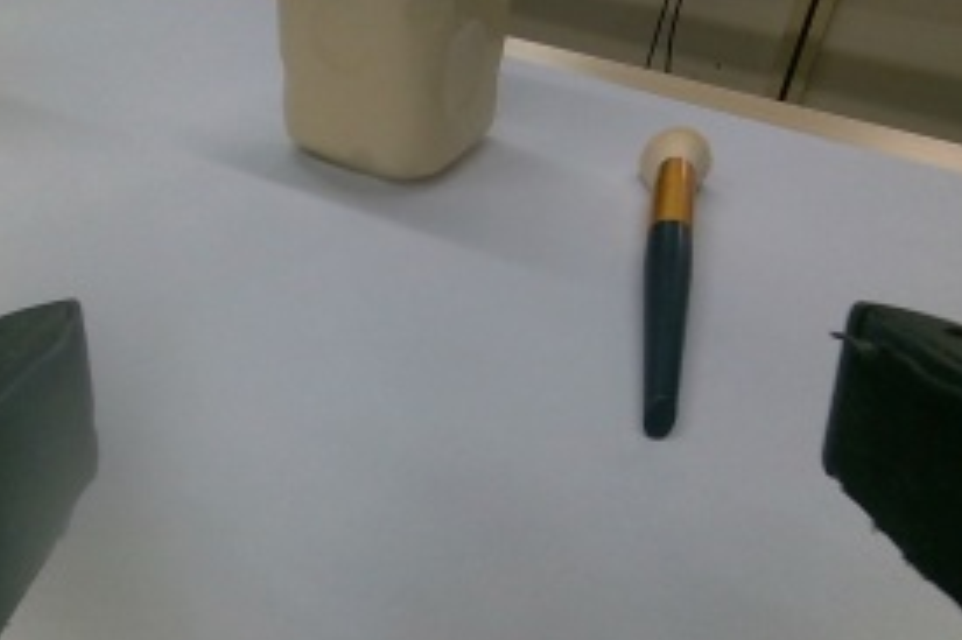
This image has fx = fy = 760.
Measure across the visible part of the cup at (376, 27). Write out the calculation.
Physical span ≈ 9.8 cm
Edges: (277, 18), (504, 39)
Span in the image = √((504 − 277)² + (39 − 18)²) = 228 px
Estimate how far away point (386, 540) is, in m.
0.185
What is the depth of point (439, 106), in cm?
31.1
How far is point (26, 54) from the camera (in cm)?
45.3
